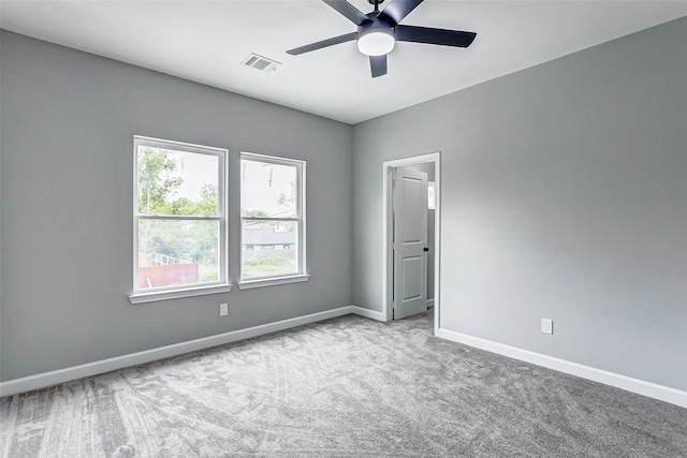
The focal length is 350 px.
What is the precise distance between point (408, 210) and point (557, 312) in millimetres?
2337

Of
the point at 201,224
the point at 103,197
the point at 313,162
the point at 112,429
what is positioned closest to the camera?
the point at 112,429

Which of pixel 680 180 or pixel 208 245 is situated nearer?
pixel 680 180

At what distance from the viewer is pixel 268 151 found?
425 cm

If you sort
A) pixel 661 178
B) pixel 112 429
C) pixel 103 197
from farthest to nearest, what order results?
1. pixel 103 197
2. pixel 661 178
3. pixel 112 429

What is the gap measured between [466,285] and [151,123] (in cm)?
357

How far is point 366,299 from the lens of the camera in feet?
16.5

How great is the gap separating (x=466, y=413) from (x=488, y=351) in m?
1.34

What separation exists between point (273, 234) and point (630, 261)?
3506 millimetres

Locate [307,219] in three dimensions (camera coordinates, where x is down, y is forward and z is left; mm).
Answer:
(-127, 4656, 472)

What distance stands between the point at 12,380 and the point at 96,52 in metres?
2.71

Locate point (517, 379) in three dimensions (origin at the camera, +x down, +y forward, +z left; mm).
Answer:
(1257, 2967, -1459)

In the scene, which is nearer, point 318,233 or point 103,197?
point 103,197

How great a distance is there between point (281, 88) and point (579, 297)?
138 inches

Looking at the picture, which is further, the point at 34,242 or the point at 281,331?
the point at 281,331

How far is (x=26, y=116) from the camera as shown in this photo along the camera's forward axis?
2758 millimetres

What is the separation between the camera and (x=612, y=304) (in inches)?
113

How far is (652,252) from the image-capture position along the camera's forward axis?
2676 mm

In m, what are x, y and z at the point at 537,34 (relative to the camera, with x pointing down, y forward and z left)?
(-1.51, 2.76, -1.51)

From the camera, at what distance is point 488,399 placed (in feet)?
8.61

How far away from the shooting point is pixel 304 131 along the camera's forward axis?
4.61 meters

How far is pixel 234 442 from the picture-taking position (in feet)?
6.94

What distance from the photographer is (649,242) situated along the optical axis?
8.82 ft
